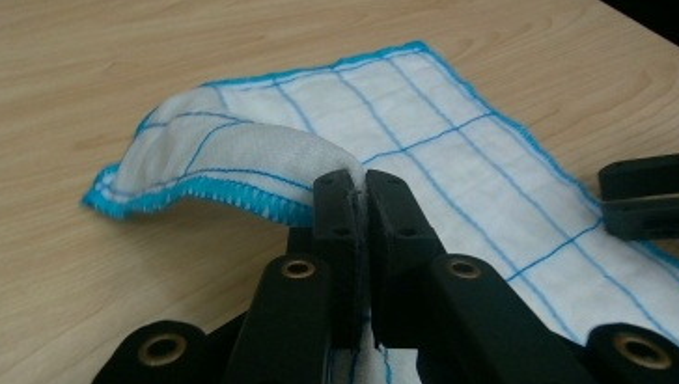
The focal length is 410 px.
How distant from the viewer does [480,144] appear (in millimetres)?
265

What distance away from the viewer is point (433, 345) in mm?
74

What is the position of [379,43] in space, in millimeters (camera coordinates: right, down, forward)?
(31, -116, 319)

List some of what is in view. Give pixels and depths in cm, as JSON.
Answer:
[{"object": "cloth", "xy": [232, 155], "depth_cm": 13.4}]

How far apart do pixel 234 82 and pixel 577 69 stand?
288 millimetres

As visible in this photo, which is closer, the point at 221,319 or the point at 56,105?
the point at 221,319

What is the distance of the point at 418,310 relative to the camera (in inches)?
3.19

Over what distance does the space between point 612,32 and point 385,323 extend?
0.459 metres

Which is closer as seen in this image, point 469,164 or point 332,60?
point 469,164

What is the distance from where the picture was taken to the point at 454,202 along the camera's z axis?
228 millimetres

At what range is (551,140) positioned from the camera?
0.928 feet

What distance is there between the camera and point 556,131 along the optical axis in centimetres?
29.1

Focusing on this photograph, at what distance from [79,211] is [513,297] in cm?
18.8

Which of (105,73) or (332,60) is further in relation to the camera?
(332,60)

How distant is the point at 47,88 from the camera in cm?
22.3

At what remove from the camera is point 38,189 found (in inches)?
7.22

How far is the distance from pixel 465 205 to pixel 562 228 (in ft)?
0.190

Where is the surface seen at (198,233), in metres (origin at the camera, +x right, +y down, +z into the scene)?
(-0.066, 0.020, 0.186)
